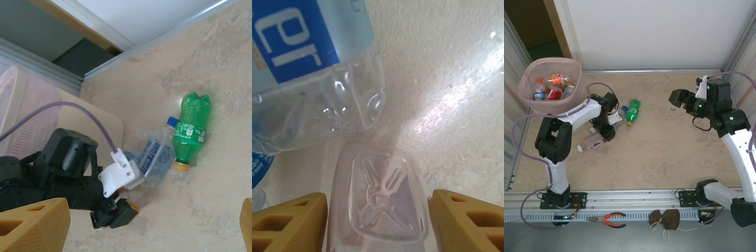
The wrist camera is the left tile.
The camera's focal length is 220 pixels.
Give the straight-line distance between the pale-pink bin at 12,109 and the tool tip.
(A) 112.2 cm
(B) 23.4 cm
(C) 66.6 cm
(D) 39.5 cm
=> (D) 39.5 cm
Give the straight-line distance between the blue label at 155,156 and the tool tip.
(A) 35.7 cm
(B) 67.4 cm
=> (A) 35.7 cm
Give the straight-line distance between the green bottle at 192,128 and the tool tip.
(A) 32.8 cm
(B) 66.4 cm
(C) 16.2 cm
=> (A) 32.8 cm
